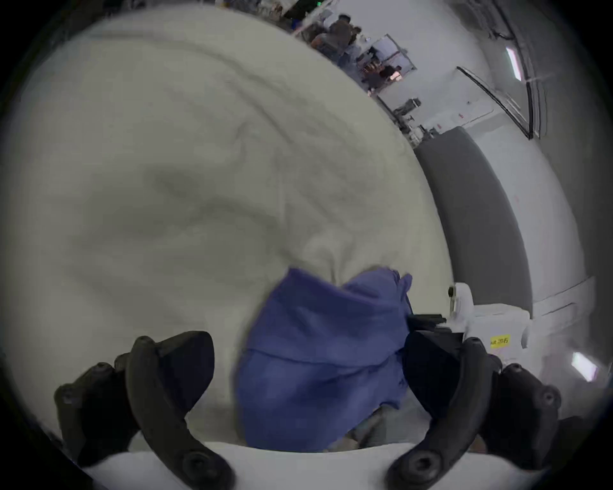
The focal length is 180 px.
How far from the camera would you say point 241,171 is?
0.519ft

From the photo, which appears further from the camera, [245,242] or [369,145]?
[369,145]

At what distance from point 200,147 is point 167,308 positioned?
13.9cm

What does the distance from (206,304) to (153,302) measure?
3.8 centimetres

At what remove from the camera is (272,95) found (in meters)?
0.226

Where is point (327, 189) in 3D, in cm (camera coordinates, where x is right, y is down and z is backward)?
(2.8, -7.5, -23.4)

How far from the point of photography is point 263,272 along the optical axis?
14.5 cm

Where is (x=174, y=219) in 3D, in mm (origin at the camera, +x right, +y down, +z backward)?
(-97, -19, -110)

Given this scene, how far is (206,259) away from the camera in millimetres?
119

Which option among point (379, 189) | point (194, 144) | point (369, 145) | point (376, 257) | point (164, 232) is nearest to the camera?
point (164, 232)

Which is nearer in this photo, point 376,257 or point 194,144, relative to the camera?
point 194,144

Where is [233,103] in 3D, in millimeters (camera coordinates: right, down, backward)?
(-93, -179, -172)

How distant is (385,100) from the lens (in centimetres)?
509.5

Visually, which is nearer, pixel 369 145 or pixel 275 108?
pixel 275 108

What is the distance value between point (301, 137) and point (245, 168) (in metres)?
0.122

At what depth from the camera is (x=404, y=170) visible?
602 mm

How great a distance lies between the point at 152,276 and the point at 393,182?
53.3 centimetres

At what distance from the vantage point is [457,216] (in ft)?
2.858

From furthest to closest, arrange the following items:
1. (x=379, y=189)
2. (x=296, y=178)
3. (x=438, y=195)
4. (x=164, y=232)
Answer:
(x=438, y=195) → (x=379, y=189) → (x=296, y=178) → (x=164, y=232)

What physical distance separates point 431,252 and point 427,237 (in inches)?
2.07

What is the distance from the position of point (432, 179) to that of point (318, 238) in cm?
132.2

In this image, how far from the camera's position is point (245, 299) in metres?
0.129

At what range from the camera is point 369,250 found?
0.258 m
